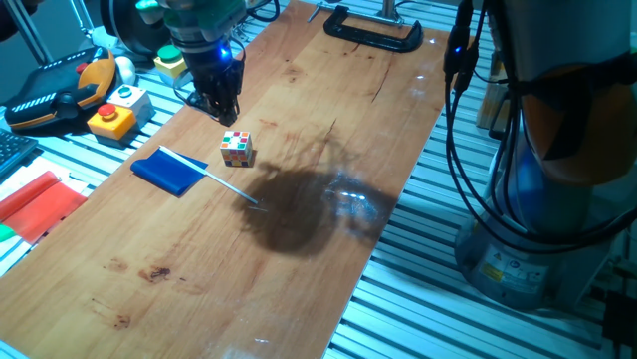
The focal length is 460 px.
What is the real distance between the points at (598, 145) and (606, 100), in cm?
4.7
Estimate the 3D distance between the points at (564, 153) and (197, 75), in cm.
52.7
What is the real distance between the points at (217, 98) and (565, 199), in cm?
54.1
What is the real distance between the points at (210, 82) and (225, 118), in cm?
8.9
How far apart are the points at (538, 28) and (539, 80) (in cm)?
5.3
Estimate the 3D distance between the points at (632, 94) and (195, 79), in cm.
58.3
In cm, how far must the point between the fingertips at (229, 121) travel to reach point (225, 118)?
2.4
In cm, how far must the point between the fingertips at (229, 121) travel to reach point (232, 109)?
3.1
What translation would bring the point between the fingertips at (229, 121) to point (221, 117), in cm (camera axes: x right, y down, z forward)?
-0.8, -0.3, -3.3
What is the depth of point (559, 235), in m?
0.651
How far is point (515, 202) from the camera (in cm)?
67.4
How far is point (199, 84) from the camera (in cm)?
73.8
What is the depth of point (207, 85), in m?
0.741
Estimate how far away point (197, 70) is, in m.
0.712
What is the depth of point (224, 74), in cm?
76.1
